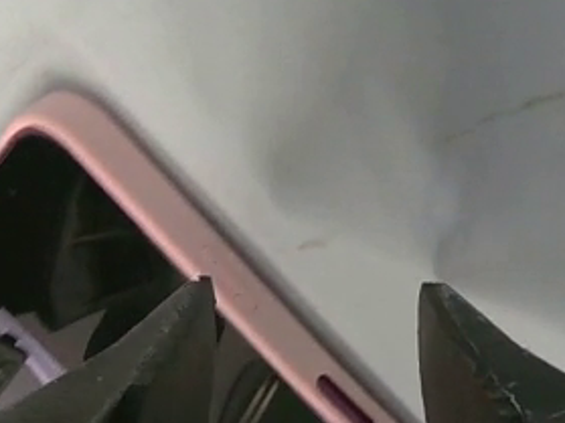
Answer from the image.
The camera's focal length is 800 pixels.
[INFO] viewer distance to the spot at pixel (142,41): 15.9cm
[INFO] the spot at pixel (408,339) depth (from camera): 17.2cm
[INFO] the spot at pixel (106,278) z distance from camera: 19.7cm
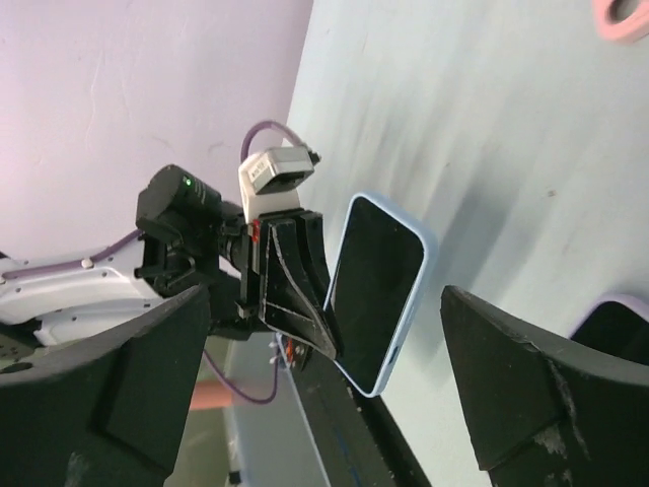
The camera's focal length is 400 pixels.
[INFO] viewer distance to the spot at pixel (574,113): 23.5cm
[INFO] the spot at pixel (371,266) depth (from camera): 25.4cm
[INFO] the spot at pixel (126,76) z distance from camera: 66.5cm
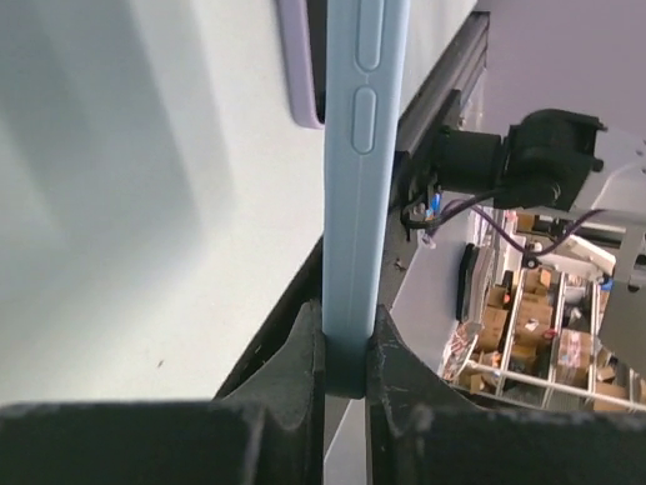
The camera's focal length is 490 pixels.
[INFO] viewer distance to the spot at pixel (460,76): 57.1cm
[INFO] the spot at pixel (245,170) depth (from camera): 20.9cm
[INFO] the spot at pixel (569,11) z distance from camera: 63.0cm
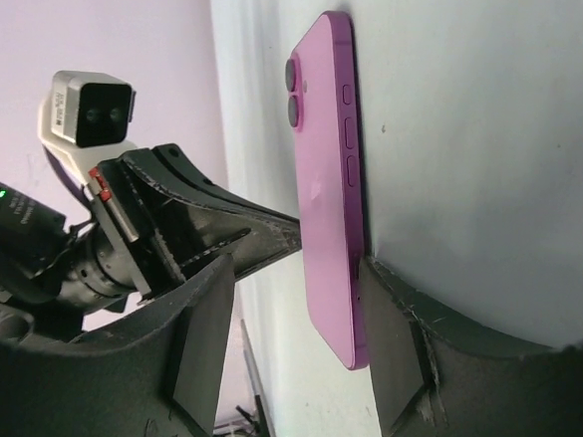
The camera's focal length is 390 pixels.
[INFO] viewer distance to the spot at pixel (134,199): 23.9cm
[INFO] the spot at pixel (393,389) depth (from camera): 9.2cm
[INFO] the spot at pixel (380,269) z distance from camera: 12.1cm
